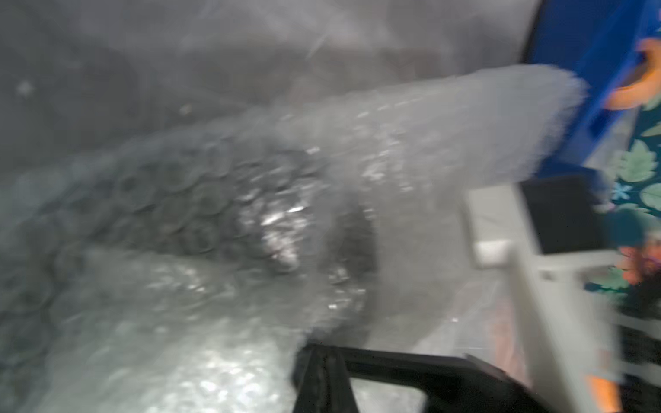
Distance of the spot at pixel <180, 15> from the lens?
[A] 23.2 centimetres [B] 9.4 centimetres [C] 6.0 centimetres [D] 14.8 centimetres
B
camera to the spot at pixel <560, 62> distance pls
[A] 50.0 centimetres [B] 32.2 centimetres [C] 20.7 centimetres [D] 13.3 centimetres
C
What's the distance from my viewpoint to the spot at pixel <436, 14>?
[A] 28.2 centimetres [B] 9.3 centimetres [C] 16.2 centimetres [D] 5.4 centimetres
C
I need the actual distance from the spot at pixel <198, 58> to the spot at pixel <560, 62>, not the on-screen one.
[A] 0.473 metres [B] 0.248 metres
B
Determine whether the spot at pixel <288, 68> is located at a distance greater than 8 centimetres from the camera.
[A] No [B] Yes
B
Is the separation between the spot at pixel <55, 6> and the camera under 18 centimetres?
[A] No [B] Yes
B
